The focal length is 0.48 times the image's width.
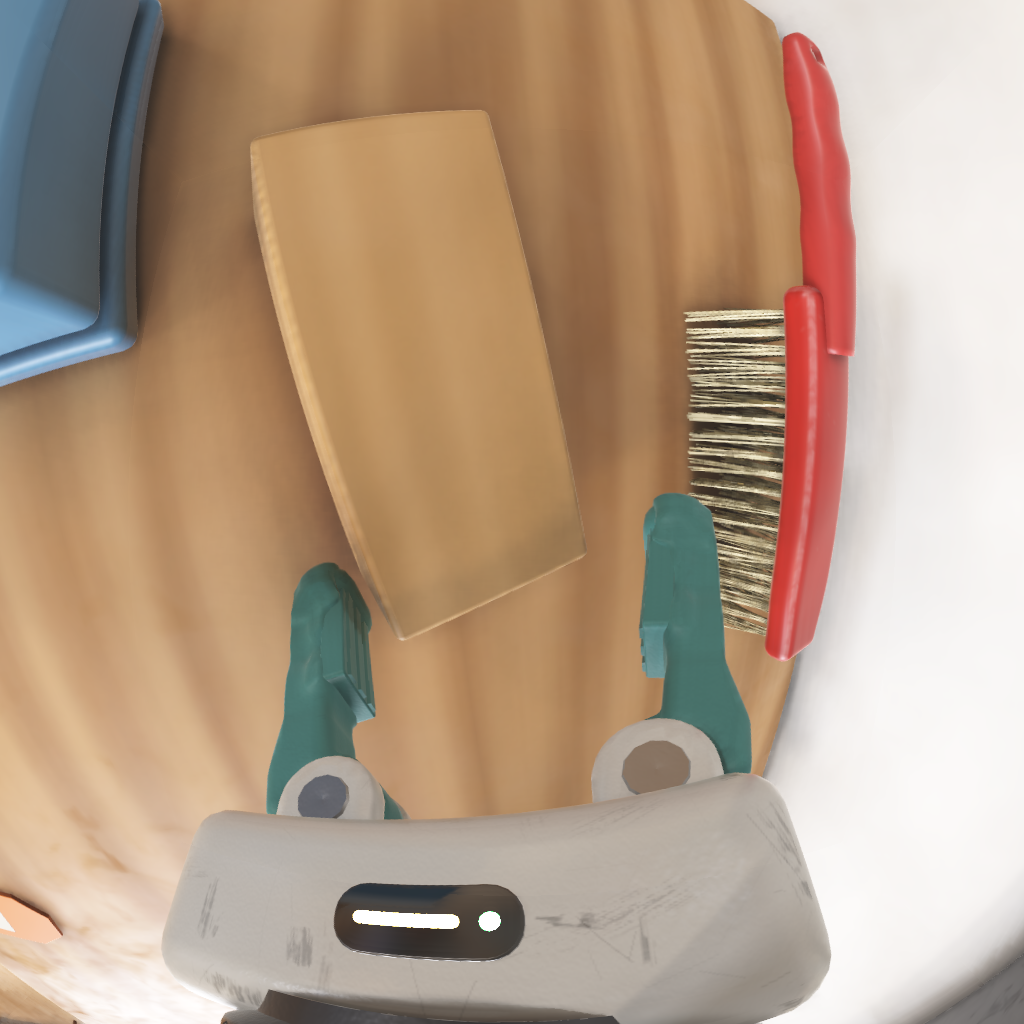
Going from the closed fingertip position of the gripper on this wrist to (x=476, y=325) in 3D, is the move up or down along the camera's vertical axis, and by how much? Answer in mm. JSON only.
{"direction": "up", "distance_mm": 54}

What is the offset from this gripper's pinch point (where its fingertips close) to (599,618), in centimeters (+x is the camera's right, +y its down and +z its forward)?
(4.2, 3.3, 8.6)

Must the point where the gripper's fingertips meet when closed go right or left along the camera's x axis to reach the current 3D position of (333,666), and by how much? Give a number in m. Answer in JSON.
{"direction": "left", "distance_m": 0.032}

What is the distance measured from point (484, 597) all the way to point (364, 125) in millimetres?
114

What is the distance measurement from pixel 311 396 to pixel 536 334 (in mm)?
53

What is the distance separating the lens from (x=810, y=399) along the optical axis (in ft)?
0.51

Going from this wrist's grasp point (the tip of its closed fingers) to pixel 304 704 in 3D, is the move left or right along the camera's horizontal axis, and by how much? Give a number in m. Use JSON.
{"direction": "left", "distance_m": 0.037}

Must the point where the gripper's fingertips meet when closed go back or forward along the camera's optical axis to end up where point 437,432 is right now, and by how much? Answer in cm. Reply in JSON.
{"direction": "back", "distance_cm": 1.8}

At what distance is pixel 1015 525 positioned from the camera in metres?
0.17

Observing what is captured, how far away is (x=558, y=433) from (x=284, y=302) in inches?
2.75

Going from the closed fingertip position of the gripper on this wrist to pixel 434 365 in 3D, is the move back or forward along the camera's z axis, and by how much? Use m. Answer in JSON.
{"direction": "back", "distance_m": 0.022}

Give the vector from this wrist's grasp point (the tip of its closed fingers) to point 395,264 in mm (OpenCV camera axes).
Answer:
(-21, -65, -32)

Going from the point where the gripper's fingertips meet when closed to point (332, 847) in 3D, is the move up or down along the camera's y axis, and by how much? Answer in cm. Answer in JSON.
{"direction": "down", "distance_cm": 2.3}

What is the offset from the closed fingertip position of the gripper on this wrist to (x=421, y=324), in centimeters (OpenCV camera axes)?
(-1.5, -5.3, -2.6)

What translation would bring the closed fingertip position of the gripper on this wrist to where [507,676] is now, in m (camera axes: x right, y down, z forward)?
(0.002, 0.054, 0.070)

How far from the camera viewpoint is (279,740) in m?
0.08

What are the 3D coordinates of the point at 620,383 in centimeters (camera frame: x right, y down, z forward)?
(4.3, -5.1, 18.5)

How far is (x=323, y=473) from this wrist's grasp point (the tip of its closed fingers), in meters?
0.06

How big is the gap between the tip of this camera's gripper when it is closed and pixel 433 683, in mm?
80

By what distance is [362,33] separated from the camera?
105 mm
